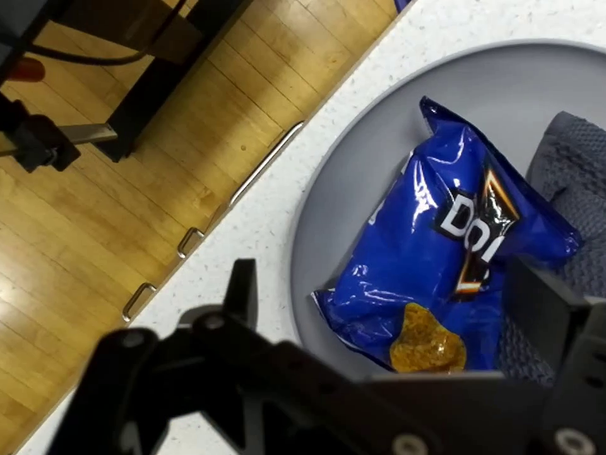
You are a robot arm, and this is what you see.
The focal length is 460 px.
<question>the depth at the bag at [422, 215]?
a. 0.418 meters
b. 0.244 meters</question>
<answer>b.</answer>
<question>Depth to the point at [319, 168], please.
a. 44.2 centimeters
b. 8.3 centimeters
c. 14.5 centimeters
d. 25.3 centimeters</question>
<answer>d.</answer>
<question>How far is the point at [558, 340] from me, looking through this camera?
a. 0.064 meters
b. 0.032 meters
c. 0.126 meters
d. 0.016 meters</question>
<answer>c.</answer>
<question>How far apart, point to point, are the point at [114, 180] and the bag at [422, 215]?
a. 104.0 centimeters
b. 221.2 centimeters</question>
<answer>a.</answer>
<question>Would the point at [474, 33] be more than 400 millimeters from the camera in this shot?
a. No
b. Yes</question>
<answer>a.</answer>
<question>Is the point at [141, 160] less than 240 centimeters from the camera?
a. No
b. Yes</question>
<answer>b.</answer>
